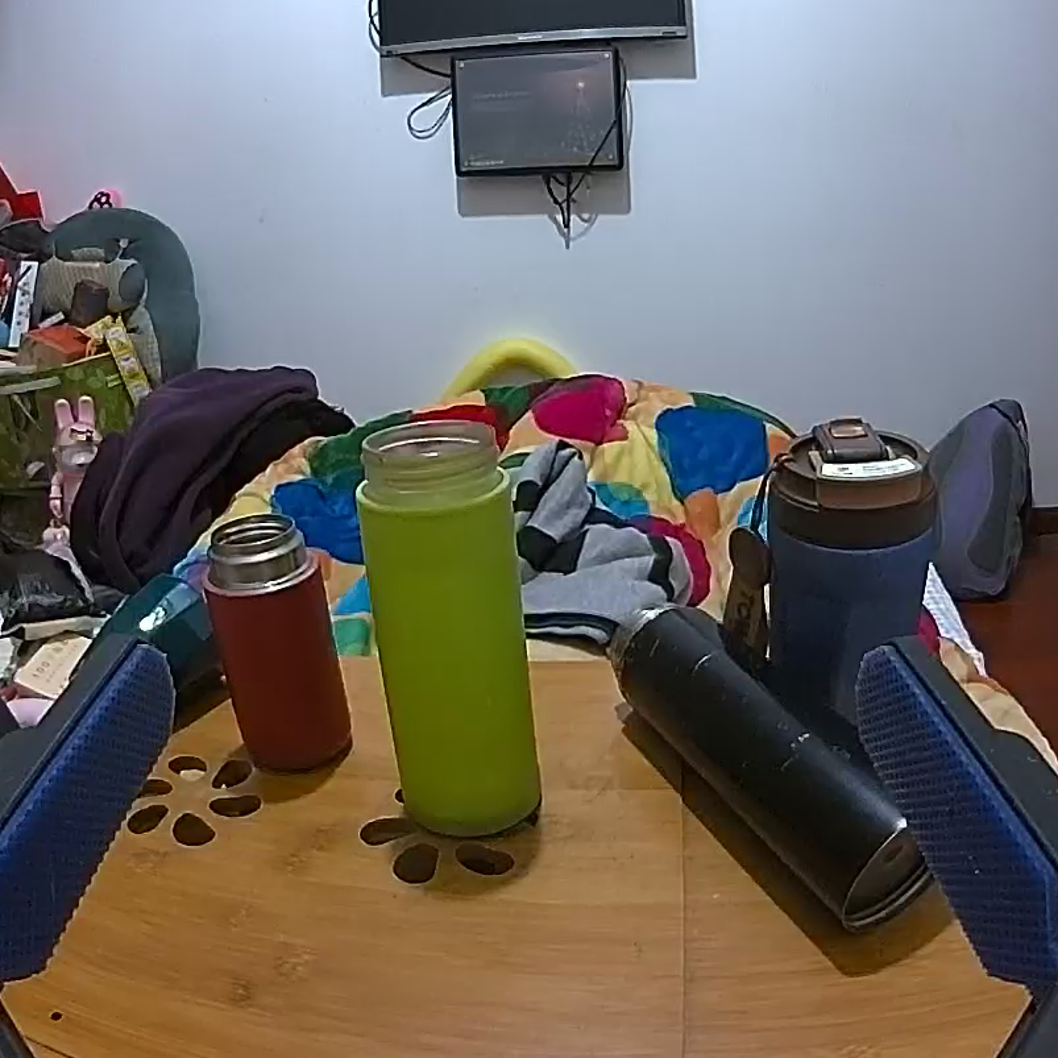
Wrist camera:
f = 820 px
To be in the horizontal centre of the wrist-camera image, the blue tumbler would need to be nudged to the left.
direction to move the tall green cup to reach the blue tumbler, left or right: right
